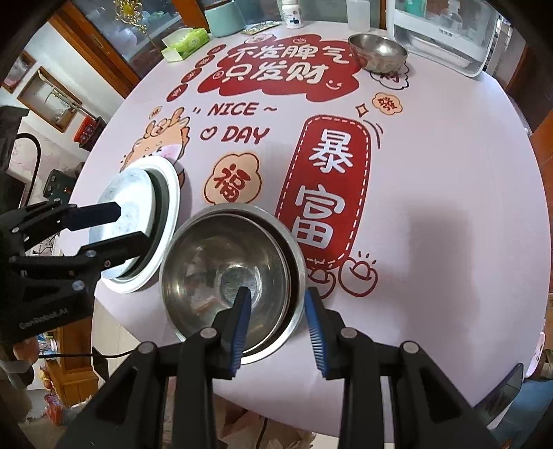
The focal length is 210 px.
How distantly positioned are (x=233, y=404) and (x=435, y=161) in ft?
1.33

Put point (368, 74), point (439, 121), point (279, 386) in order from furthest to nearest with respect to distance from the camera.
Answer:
point (368, 74), point (439, 121), point (279, 386)

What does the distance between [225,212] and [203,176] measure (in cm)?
12.1

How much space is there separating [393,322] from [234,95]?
0.41 meters

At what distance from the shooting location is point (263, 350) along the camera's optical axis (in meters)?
0.16

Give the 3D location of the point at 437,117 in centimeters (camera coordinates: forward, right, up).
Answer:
(22.4, 25.7, 19.3)

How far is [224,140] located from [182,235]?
0.567 feet

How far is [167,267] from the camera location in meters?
0.19

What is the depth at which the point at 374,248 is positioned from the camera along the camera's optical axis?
0.21m

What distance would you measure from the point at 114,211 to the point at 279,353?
0.22 metres

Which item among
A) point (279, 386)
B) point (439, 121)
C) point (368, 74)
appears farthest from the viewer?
point (368, 74)

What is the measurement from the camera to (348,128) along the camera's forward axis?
247mm

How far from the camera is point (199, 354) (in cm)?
6.5

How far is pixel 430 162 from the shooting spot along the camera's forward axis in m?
0.21

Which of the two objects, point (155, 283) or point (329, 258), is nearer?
point (329, 258)

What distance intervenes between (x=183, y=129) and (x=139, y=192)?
139mm

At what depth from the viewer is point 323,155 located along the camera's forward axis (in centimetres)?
24.4

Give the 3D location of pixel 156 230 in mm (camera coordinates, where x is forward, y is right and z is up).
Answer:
(243, -157, 10)

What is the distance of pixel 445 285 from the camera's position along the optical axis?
0.587 feet

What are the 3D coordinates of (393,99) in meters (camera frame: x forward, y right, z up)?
(0.246, 0.184, 0.219)

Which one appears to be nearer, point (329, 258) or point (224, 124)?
point (329, 258)

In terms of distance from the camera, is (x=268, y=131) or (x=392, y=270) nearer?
(x=392, y=270)

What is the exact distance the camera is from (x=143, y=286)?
0.837 ft
